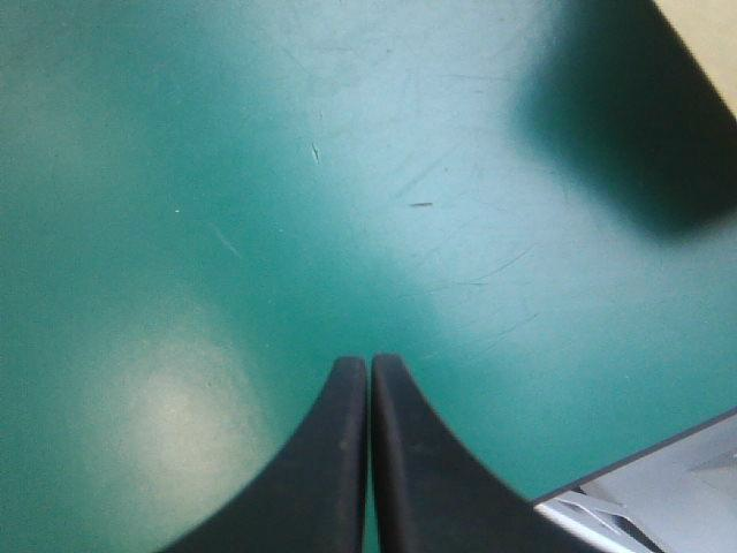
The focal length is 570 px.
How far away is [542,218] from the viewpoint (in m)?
0.242

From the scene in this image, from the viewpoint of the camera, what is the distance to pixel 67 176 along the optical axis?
252mm

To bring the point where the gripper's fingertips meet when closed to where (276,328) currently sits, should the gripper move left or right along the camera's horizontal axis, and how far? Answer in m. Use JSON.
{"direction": "left", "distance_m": 0.039}

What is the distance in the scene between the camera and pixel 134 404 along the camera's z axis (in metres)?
0.244

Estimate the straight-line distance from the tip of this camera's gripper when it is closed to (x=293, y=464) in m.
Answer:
0.044

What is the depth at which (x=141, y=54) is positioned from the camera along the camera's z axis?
0.833 feet

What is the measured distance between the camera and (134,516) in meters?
0.240

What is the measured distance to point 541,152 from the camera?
244 mm

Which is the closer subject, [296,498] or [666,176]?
[296,498]

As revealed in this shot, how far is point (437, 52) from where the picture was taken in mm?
249

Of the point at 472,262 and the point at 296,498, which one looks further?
the point at 472,262

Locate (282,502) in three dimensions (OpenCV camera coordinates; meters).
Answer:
(-0.010, 0.030, 0.068)

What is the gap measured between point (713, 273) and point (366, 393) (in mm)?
200

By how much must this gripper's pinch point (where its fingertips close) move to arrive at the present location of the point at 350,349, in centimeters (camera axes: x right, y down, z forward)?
(-0.7, 1.2, 12.1)

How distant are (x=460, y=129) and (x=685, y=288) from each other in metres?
0.114

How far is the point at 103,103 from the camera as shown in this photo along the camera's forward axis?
0.253 meters

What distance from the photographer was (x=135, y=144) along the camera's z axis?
251mm

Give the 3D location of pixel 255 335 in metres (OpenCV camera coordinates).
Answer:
(-0.046, 0.038, 0.243)

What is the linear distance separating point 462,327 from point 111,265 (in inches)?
6.03

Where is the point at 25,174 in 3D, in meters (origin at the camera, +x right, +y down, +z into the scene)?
(-0.148, -0.032, 0.252)

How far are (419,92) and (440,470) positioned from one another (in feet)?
0.650

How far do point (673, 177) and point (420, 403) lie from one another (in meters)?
0.197

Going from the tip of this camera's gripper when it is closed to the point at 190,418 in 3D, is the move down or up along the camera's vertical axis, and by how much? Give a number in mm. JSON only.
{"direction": "down", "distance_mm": 41}

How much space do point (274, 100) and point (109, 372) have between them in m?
0.137
